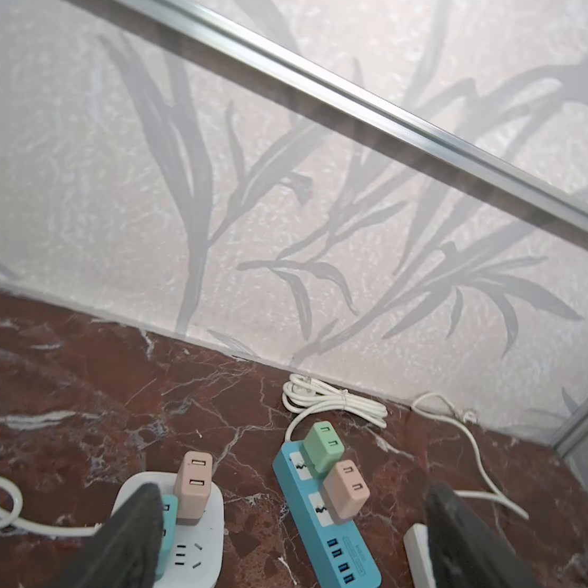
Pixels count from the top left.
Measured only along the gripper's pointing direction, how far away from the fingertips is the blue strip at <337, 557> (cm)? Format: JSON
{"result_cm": 14.5}

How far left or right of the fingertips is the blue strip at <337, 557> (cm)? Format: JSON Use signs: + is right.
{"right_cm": 4.5}

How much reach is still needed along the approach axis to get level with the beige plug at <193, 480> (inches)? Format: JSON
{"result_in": 5.9}

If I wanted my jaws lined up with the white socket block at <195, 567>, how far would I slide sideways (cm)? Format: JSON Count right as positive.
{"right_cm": -8.1}

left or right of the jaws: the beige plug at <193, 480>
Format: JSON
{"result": "left"}

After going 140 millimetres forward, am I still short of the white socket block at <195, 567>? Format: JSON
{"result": false}

